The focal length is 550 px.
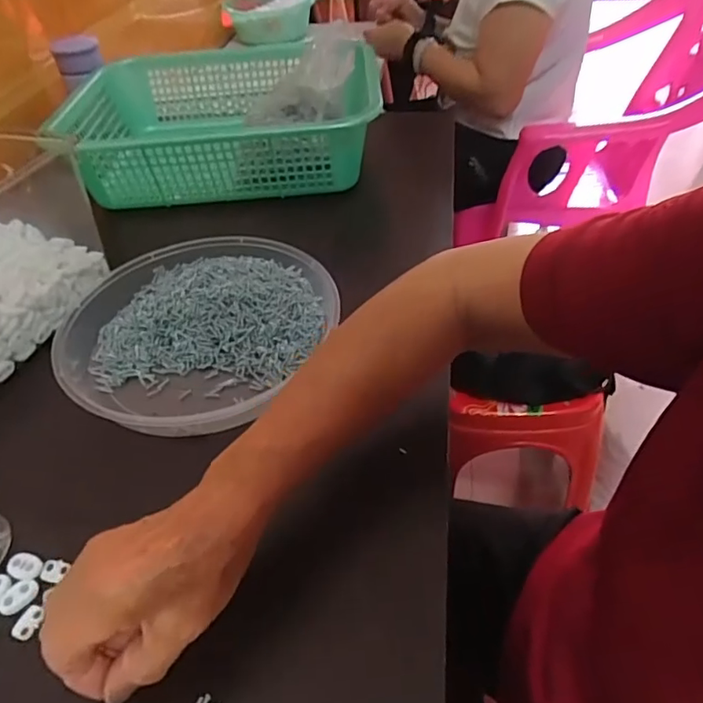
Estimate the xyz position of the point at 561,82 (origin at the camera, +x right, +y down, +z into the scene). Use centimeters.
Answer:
(44.1, -56.5, 115.7)

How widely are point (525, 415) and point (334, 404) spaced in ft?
1.885

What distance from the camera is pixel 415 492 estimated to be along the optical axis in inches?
15.91

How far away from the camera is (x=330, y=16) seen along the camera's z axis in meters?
1.787

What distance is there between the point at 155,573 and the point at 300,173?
0.493 metres

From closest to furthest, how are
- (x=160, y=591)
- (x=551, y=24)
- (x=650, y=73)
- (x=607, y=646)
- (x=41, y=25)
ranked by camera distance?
1. (x=160, y=591)
2. (x=607, y=646)
3. (x=551, y=24)
4. (x=41, y=25)
5. (x=650, y=73)

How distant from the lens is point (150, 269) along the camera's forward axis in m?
0.547

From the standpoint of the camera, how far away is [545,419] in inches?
32.46

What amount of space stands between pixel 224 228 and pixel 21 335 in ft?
0.886

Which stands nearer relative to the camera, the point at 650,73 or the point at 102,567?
the point at 102,567

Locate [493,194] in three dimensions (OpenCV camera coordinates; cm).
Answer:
(32.4, -35.9, 126.0)

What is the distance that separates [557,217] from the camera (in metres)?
1.281

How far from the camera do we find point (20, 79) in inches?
30.92

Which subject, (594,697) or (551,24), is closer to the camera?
(594,697)

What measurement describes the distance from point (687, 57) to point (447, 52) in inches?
23.65

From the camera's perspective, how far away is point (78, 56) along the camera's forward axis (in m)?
0.798

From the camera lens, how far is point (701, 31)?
1.254 m

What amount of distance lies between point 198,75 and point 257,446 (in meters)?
0.683

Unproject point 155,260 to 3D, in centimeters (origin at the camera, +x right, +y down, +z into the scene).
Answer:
(-19.3, -9.0, 54.5)

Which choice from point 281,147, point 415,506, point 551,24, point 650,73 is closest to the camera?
point 415,506

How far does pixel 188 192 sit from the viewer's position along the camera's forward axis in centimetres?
66.2

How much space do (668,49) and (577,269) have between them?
1382 millimetres

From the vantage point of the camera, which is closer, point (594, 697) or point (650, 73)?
point (594, 697)
